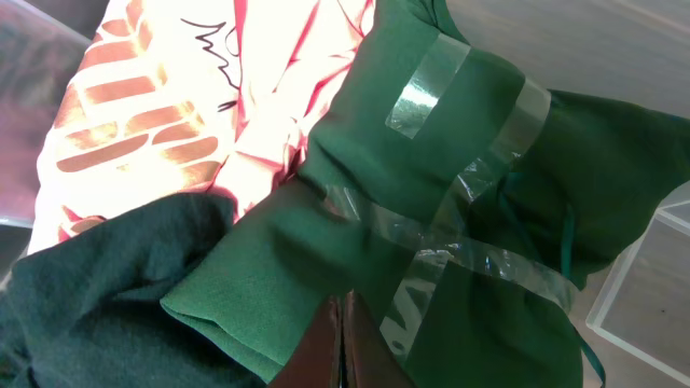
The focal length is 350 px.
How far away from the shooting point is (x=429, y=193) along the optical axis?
0.14 metres

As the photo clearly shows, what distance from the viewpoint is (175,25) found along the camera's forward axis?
5.50 inches

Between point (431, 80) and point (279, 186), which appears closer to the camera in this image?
point (431, 80)

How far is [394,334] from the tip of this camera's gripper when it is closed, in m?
0.03

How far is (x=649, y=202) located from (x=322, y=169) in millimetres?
118

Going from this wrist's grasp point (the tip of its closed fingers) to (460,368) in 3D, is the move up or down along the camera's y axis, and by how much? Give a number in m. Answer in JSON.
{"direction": "down", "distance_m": 0.021}

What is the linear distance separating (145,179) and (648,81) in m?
0.26

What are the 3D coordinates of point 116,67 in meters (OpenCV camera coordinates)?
(-0.097, -0.054, 0.150)

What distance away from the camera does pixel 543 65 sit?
19.4cm

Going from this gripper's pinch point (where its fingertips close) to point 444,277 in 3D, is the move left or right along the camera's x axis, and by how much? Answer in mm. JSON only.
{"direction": "right", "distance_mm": 39}

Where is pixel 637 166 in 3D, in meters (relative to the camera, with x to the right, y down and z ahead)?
(0.100, -0.009, 0.117)

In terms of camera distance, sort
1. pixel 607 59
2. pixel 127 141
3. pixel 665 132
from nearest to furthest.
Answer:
pixel 665 132, pixel 127 141, pixel 607 59

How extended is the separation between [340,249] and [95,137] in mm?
112

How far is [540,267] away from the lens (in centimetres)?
13.0

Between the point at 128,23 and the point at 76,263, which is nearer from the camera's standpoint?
the point at 76,263

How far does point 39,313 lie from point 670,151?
218mm

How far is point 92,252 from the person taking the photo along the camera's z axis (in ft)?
0.40

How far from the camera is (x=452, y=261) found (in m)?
0.14

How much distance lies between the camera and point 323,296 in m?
0.12

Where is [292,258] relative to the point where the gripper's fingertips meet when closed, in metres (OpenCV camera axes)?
(-0.017, -0.011, 0.031)

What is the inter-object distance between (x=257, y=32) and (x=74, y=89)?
8.3 cm

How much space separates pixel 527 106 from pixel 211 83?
12.0 cm

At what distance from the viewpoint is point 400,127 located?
0.13 meters

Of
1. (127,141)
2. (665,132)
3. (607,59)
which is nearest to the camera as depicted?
(665,132)

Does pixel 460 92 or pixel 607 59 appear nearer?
pixel 460 92

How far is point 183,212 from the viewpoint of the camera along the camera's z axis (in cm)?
13.1

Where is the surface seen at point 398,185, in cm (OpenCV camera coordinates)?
(2.3, -0.3, 14.1)
